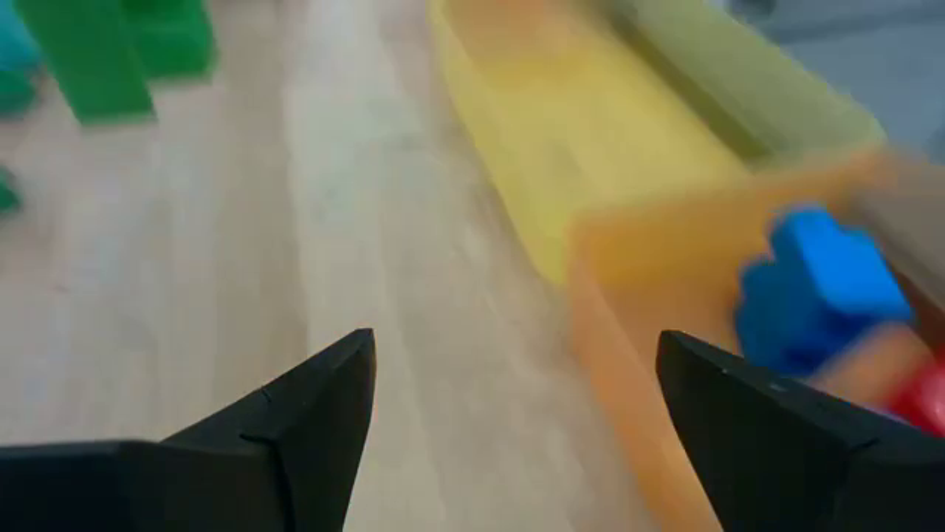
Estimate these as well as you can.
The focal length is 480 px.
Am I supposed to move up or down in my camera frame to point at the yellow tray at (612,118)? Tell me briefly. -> Up from the camera's view.
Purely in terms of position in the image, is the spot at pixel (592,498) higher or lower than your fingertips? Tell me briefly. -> In the image, the spot at pixel (592,498) appears lower than the fingertips.
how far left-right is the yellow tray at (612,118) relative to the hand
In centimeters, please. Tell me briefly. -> Something like 9.1cm to the right.
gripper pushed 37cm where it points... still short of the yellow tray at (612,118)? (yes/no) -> no
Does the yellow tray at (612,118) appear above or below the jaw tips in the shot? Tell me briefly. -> The yellow tray at (612,118) appears above the jaw tips in the shot.
